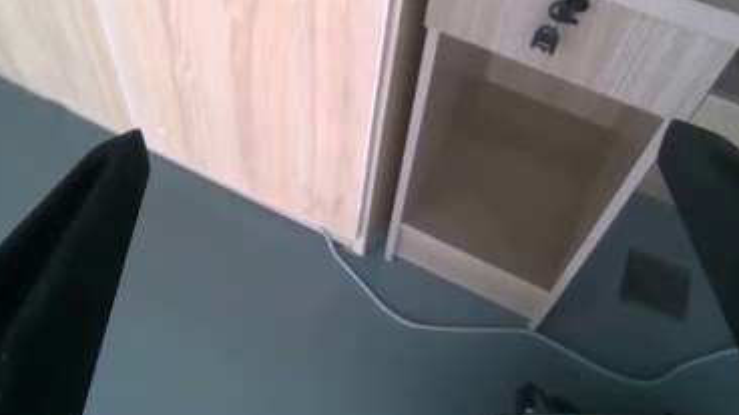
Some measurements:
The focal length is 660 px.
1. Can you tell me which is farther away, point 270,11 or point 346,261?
point 346,261
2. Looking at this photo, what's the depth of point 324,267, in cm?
114.3cm
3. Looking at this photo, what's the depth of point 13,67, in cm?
114.2cm
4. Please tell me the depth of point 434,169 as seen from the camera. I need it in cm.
111.6cm
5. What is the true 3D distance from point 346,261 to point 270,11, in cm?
51.5cm
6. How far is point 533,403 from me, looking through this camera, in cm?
103.5cm
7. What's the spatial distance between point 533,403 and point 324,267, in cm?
39.7cm
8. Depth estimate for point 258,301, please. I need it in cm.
109.7cm
